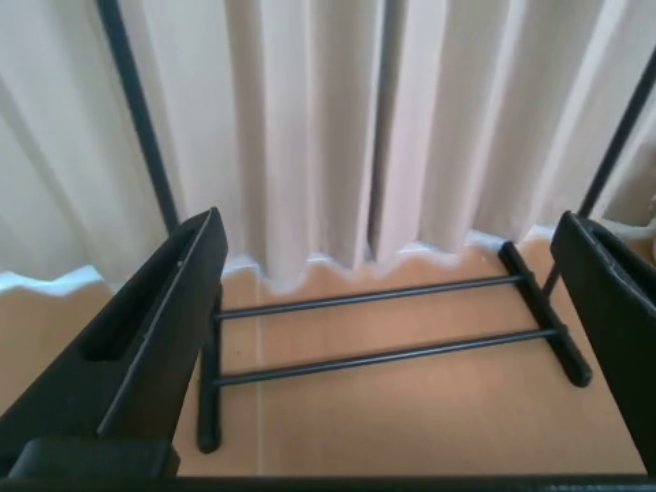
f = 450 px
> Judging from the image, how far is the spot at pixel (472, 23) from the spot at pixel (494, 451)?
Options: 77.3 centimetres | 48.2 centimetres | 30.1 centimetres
77.3 centimetres
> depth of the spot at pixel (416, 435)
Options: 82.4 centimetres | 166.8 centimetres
82.4 centimetres
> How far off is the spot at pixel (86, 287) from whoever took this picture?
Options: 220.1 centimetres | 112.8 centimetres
112.8 centimetres
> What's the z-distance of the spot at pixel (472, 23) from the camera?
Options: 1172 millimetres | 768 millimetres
768 millimetres
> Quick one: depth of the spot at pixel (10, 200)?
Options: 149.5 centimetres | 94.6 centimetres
94.6 centimetres
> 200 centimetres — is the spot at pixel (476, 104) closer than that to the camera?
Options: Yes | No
Yes
